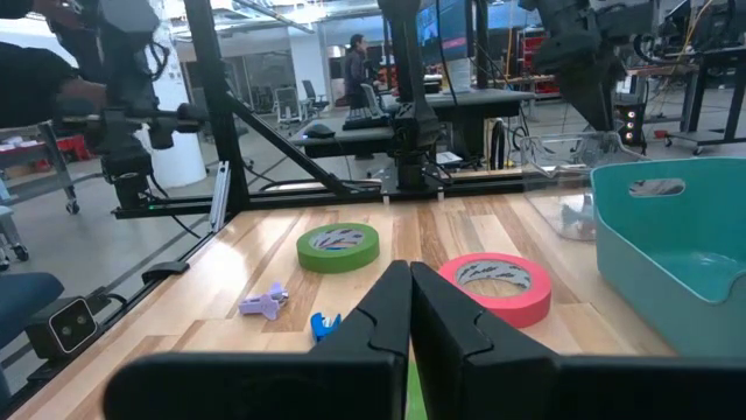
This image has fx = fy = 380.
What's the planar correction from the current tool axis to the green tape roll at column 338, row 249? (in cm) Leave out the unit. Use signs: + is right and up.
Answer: (-6.0, -17.6)
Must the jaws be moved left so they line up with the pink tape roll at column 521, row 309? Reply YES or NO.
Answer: NO
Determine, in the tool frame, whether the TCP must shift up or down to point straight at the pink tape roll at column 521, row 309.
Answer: down
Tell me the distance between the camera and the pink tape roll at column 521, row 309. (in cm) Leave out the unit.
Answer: 36.0
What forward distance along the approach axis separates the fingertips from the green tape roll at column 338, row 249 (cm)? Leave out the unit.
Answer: 37.4
